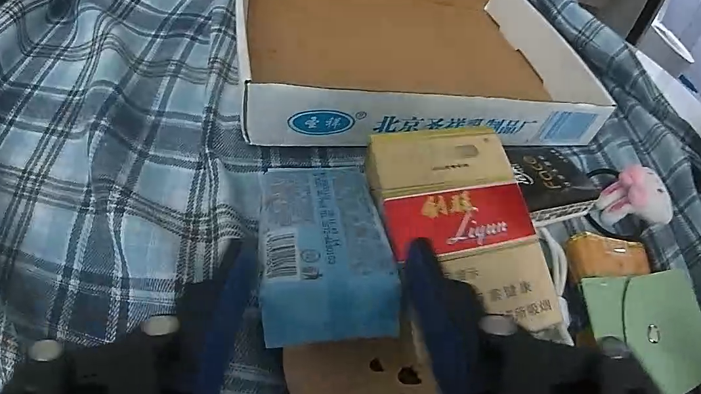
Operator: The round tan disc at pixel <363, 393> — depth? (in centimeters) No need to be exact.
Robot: 12 centimeters
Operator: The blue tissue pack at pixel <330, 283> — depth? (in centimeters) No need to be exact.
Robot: 11 centimeters
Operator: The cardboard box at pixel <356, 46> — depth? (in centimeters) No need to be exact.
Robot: 28 centimeters
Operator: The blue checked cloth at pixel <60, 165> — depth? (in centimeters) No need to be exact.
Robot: 17 centimeters
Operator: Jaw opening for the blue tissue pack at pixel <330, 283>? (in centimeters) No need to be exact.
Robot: 4 centimeters
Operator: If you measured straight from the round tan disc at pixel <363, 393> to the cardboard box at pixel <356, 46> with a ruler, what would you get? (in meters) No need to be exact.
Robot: 0.22 meters
